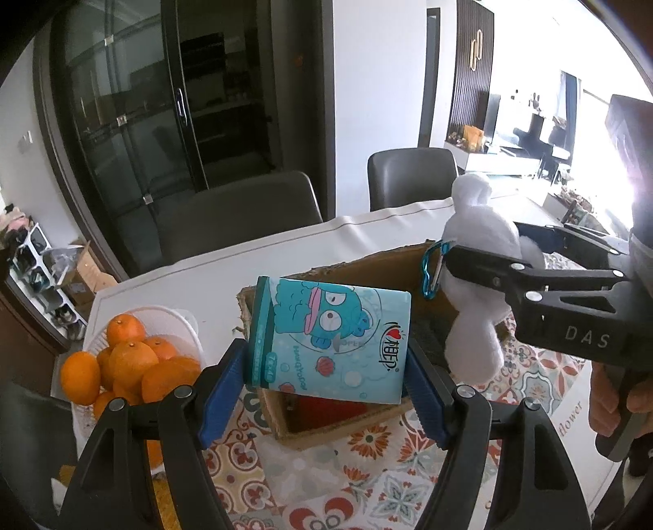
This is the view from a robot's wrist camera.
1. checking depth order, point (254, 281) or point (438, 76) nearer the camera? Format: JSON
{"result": "point (254, 281)"}
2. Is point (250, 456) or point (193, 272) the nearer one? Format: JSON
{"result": "point (250, 456)"}
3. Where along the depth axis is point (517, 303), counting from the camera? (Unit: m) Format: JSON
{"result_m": 0.078}
